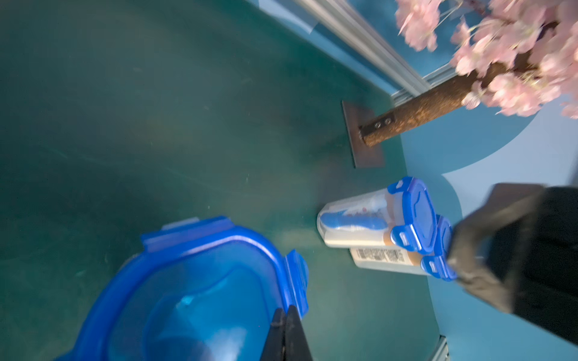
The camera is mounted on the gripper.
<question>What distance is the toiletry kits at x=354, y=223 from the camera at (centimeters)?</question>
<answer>28.2</answer>
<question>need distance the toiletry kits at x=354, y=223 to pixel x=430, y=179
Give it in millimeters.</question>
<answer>471</answer>
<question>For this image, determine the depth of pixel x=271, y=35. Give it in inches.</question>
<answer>12.7</answer>
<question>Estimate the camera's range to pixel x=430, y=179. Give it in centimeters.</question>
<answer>60.1</answer>
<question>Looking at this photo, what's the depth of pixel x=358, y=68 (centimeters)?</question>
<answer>47.5</answer>
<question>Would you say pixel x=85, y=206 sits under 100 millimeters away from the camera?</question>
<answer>No.</answer>
